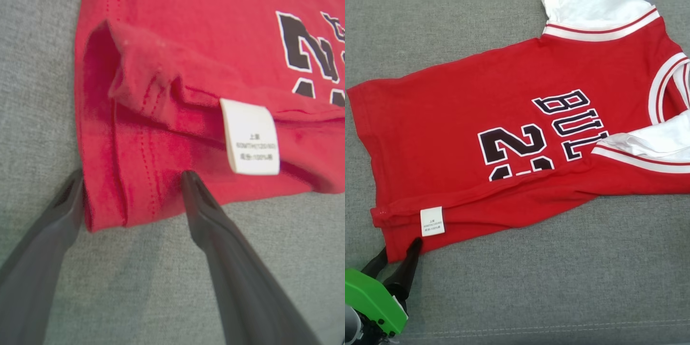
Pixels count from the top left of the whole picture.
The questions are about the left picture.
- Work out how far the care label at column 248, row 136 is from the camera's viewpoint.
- Roughly 10.1 cm.
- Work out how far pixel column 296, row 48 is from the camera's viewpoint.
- Roughly 17.6 cm.
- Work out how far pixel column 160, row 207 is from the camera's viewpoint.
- Roughly 10.5 cm.
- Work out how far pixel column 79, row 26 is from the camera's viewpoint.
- Roughly 8.7 cm.
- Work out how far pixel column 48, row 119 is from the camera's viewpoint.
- Roughly 8.1 cm.
